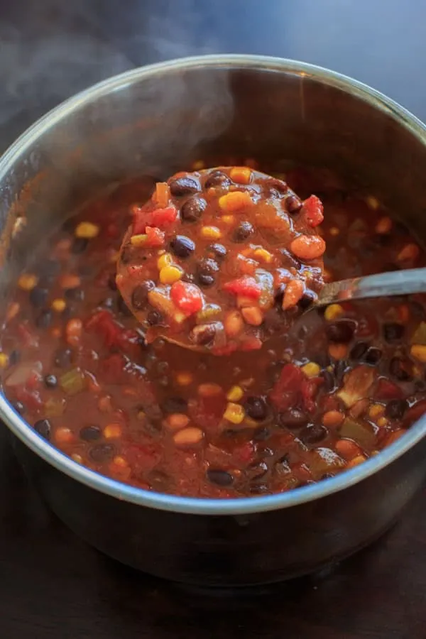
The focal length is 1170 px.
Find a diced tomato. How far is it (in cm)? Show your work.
Position in the image: (287, 387)
Edges: (278, 409), (296, 366)
Size in pixels = √((296 − 278)² + (409 − 366)²) = 47 px
Real size ≈ 2.3 cm
Distance from the camera = focal length × real size / size in pixels = 1170 × 2.3 / 47 = 57.3 cm
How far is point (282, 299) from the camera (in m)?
0.559
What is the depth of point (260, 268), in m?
0.564
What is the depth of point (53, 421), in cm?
58.3
